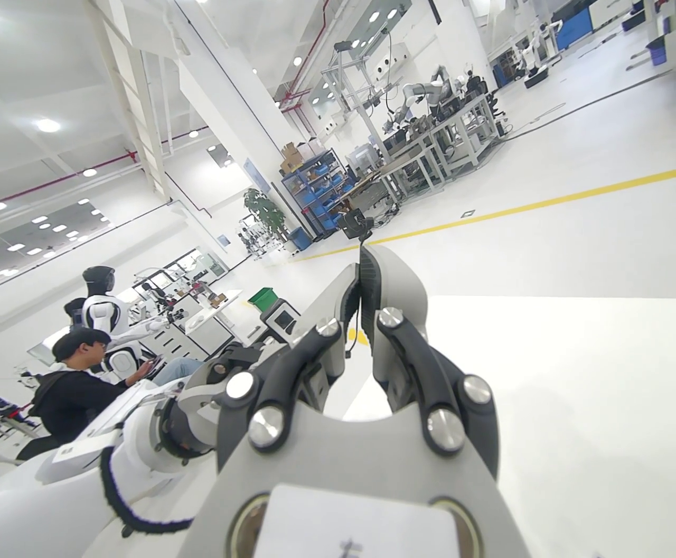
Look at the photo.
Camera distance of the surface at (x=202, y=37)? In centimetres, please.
373.3 cm
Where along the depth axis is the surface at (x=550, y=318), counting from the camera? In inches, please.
14.0 in
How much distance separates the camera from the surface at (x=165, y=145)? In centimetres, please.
567.8 cm
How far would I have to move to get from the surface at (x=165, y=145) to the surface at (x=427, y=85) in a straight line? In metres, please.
6.168 m
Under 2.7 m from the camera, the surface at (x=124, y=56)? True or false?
False
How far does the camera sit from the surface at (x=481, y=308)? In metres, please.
0.448 m
